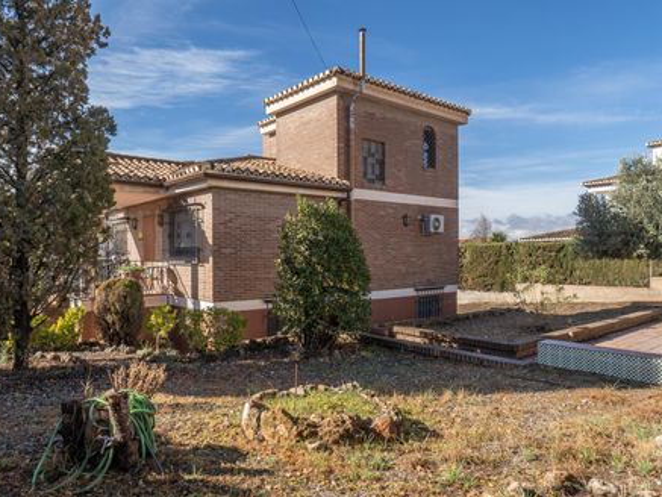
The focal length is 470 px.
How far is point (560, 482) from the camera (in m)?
3.926
